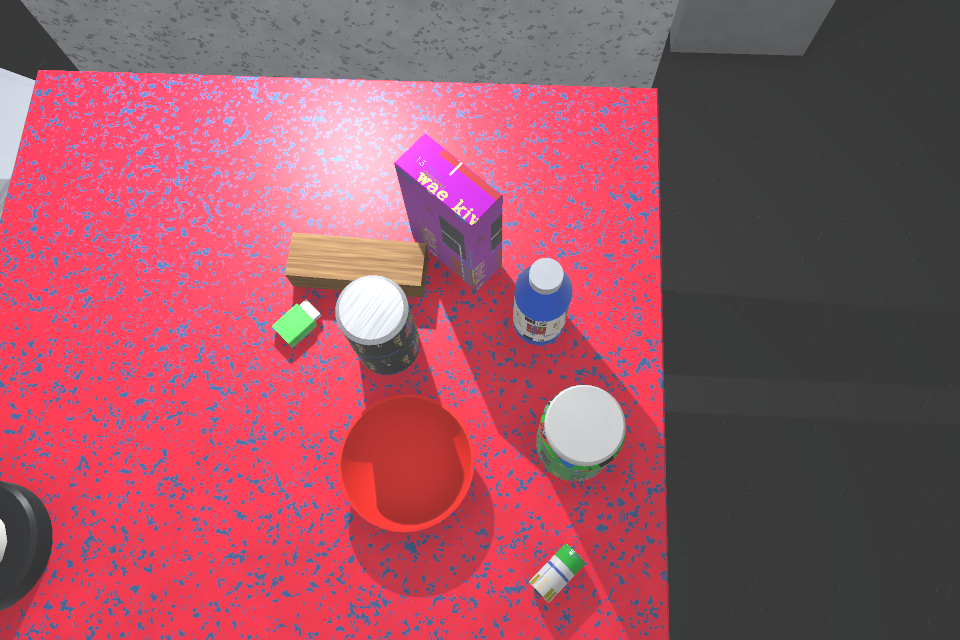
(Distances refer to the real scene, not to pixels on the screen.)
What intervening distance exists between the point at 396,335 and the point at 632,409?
0.26 m

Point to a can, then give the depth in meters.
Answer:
[378, 324], 0.705 meters

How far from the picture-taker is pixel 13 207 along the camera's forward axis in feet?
2.90

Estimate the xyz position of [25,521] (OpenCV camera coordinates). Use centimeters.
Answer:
(-42.7, 18.9, 74.6)

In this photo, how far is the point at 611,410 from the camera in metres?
0.69

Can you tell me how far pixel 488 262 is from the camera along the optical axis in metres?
0.80

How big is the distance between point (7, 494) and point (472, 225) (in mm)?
511

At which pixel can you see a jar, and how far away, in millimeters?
(580, 432), 680 millimeters

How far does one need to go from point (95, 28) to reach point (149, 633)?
27.51 inches

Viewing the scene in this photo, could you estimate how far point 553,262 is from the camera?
0.70 metres

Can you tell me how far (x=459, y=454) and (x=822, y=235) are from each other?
1.33 metres

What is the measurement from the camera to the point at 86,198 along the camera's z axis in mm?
885

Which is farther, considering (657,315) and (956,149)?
(956,149)

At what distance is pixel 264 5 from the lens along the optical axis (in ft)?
2.97

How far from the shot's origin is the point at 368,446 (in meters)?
0.79

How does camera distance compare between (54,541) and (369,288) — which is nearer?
(369,288)

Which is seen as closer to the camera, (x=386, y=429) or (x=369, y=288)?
(x=369, y=288)

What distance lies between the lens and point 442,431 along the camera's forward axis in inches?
30.95

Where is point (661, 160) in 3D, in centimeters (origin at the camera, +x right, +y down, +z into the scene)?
(42.5, -37.4, 185.9)
